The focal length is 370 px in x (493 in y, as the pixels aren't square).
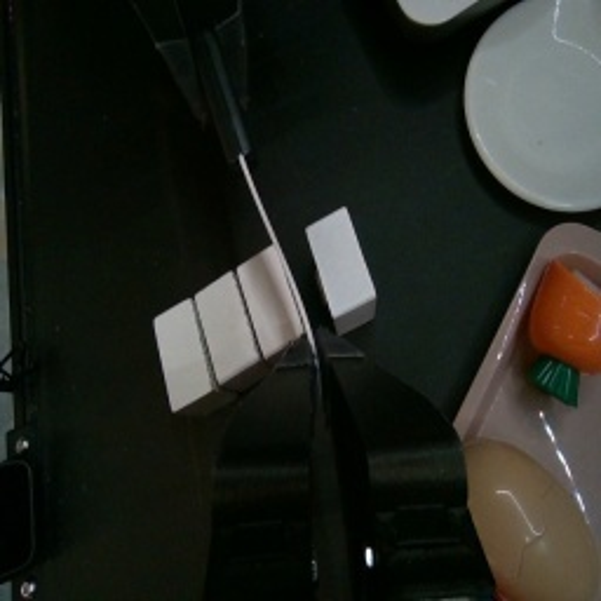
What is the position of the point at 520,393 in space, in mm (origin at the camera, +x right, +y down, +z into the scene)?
(109, 34, 181)

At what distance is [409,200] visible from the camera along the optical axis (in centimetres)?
21.2

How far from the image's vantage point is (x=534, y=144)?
7.87 inches

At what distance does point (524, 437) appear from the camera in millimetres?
177

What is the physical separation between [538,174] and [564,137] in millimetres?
24

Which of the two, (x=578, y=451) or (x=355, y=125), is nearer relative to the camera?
(x=578, y=451)

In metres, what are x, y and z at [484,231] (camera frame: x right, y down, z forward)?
(0.101, -0.029, 0.200)

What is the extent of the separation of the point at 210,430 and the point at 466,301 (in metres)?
0.149

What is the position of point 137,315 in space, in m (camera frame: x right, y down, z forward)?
(-0.102, 0.007, 0.230)

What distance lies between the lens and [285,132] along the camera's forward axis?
23.7 centimetres

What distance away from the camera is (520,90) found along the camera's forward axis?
208mm

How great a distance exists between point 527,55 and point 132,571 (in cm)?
31.0

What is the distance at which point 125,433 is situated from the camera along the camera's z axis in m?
0.215

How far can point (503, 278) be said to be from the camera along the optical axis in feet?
0.634

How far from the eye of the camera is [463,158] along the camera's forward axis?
0.694 ft

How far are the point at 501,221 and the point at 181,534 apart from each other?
0.214 m

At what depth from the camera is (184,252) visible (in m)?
0.233

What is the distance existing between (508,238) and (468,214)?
0.88 inches
